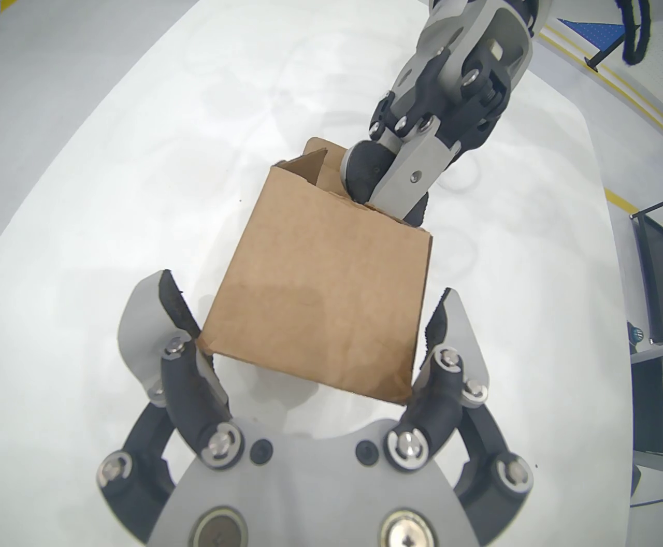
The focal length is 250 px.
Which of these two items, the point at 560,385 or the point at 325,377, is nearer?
the point at 325,377

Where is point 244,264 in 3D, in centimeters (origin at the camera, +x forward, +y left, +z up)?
(9.6, 2.8, 0.5)

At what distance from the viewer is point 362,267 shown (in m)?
0.107

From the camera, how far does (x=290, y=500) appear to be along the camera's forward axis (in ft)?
0.159

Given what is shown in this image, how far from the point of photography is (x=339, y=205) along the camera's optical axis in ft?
0.379

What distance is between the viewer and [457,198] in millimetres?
246

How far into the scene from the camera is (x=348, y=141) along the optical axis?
23.0 centimetres

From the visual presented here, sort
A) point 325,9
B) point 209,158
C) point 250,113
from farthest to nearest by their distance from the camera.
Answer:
point 325,9, point 250,113, point 209,158

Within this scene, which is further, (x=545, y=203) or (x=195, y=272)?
(x=545, y=203)

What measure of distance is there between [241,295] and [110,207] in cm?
14.4

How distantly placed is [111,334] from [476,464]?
18.5 cm

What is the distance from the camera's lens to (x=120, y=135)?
0.177 metres

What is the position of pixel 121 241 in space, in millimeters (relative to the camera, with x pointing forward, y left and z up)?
(158, 128, 24)

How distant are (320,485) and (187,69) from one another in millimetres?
302

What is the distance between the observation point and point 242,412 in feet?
0.483

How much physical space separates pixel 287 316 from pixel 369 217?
0.061 m

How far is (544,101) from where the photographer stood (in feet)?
1.192

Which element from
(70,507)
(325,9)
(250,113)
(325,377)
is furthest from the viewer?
(325,9)

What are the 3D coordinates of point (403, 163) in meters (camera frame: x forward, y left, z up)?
(0.118, -0.041, 0.055)

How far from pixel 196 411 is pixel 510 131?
0.440 m

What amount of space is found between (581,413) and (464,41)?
1.043ft

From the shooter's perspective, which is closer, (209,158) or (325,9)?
(209,158)

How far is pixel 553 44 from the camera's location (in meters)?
1.871
